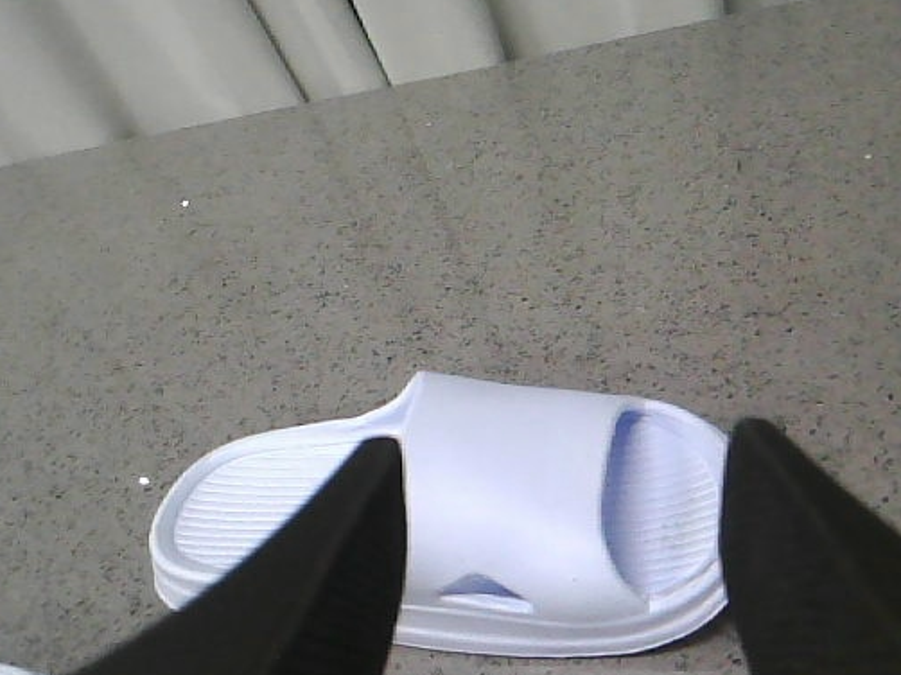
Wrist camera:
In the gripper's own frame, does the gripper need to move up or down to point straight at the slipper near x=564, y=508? Down
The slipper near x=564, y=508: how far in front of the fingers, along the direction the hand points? Approx. 144 mm
